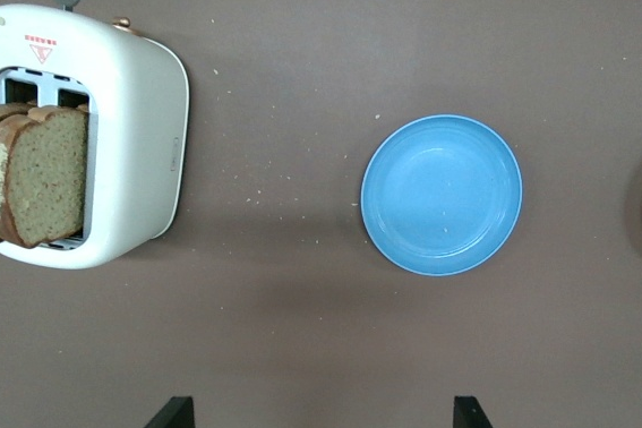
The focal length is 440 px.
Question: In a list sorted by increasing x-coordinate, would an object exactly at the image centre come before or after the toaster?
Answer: after

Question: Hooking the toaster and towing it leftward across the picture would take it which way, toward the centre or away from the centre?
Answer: away from the centre

